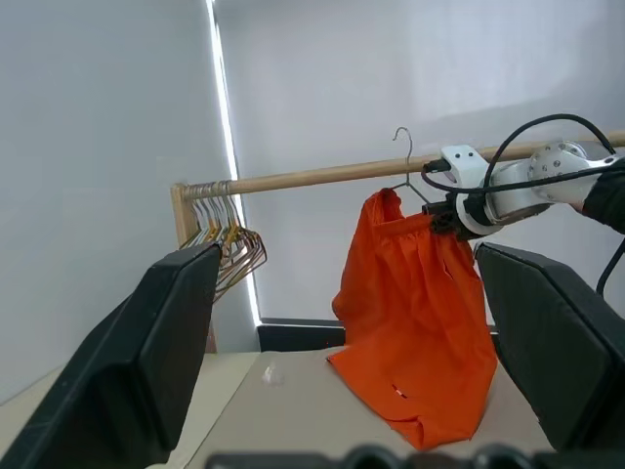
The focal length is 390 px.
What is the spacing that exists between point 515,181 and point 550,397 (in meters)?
0.367

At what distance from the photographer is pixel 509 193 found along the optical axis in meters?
0.399

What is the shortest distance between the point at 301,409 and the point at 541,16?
1.052m

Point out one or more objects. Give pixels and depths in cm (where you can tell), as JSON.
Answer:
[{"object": "thin dull olive-grey wire hanger", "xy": [407, 181]}, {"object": "light wooden rail", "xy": [321, 178], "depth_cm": 70.6}, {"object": "bright orange fabric shorts", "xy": [415, 314], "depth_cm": 57.3}]

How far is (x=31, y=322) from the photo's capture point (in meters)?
0.636

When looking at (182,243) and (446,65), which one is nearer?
(182,243)

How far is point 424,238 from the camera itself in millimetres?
536

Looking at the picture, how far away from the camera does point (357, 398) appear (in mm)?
518

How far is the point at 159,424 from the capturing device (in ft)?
0.227

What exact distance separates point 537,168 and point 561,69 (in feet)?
2.576

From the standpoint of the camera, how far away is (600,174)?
333 mm

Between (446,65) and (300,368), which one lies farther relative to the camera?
(446,65)

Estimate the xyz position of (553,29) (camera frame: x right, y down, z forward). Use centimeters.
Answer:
(59.2, -50.5, 93.6)

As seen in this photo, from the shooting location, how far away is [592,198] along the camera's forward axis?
340mm

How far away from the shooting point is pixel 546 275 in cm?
7.8

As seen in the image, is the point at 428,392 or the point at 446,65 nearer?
the point at 428,392

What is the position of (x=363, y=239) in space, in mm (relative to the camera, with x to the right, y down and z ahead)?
(80, 6, 596)

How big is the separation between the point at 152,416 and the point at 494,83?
1.168m
